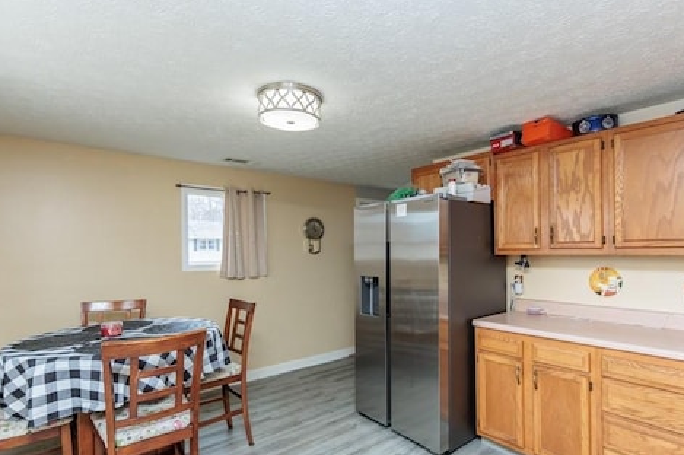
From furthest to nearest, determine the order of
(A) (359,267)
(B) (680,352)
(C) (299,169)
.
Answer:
(C) (299,169), (A) (359,267), (B) (680,352)

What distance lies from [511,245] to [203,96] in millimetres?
2306

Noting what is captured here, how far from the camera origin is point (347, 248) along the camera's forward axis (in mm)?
5305

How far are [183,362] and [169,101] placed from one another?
5.09 feet

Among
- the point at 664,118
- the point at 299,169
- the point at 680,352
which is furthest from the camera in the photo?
the point at 299,169

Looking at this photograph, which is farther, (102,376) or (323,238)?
(323,238)

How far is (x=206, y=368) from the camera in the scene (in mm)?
2636

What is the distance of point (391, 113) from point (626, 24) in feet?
4.39

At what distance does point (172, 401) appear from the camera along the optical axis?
2.17 m

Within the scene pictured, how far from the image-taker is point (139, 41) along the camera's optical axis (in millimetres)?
1794

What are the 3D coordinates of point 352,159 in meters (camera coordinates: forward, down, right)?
(3.89, -0.66, 0.13)

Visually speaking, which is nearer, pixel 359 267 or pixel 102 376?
pixel 102 376

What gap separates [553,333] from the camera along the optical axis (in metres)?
2.21

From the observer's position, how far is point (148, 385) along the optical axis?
2.12m

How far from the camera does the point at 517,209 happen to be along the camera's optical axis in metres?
2.78

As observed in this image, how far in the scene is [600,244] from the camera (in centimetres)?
232

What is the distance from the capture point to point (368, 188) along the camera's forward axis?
558 centimetres

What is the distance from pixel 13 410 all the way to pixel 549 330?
2.99 m

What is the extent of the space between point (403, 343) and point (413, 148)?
171 cm

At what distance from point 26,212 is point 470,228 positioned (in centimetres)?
351

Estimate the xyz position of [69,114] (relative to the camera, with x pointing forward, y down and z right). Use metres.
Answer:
(2.75, -0.73, -1.78)

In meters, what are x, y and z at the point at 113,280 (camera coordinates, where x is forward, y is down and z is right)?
(3.64, 0.50, -2.06)

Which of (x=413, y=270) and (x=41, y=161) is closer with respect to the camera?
(x=413, y=270)
